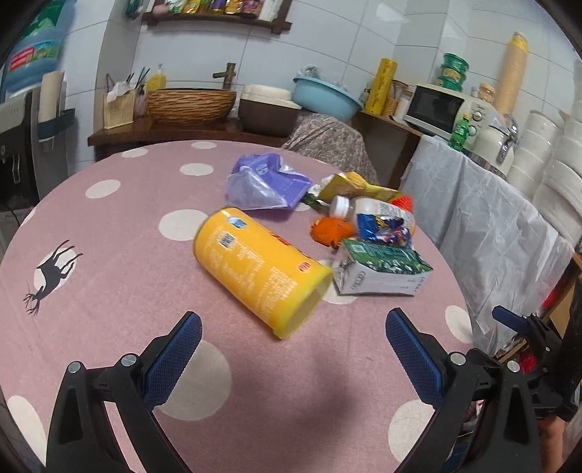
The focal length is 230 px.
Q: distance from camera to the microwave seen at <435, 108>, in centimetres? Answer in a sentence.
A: From the lens, the microwave seen at <435, 108> is about 77.4 cm away.
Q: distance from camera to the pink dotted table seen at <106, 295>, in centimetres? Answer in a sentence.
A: From the lens, the pink dotted table seen at <106, 295> is about 16.2 cm away.
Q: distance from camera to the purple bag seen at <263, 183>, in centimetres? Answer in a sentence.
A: From the lens, the purple bag seen at <263, 183> is about 30.2 cm away.
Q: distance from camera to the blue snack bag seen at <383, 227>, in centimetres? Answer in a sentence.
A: From the lens, the blue snack bag seen at <383, 227> is about 26.7 cm away.
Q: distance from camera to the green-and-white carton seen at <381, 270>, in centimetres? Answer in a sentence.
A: From the lens, the green-and-white carton seen at <381, 270> is about 22.3 cm away.
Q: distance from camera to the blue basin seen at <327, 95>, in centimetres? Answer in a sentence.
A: From the lens, the blue basin seen at <327, 95> is about 82.6 cm away.
